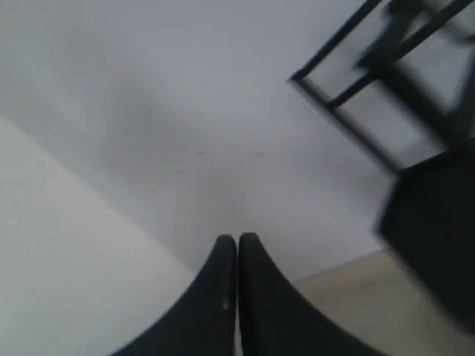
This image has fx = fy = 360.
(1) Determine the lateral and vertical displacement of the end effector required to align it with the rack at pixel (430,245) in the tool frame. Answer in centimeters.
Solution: In the gripper's frame, pointing the fingers straight at the rack at pixel (430,245) calls for a shift of 20 centimeters to the right and 14 centimeters down.
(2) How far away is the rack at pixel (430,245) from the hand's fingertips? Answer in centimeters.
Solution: The fingertips are 33 centimeters from the rack at pixel (430,245).
